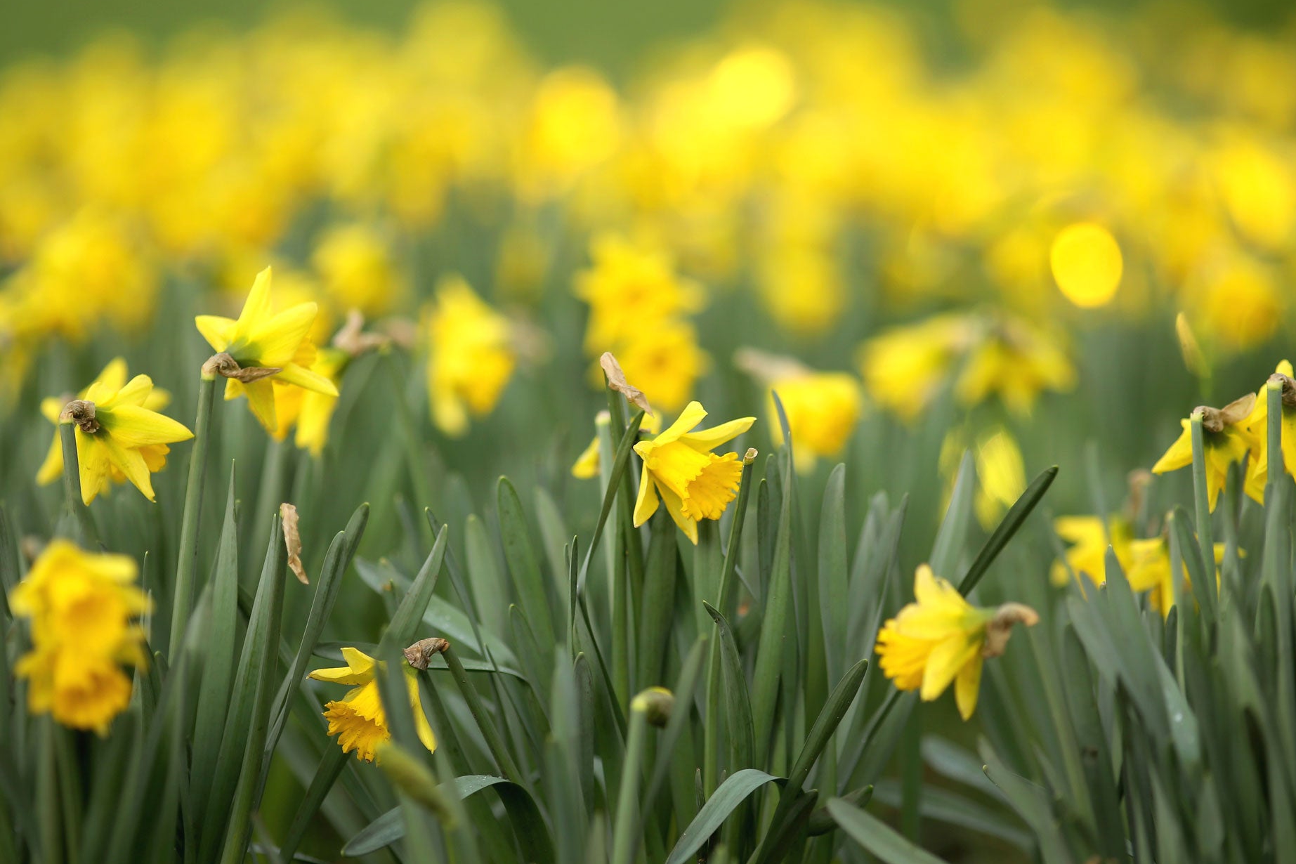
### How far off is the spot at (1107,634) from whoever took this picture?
I'd estimate 61.3 cm.

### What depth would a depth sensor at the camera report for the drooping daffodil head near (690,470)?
That's 62.5 cm.

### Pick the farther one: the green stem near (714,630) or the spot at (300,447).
Looks like the spot at (300,447).

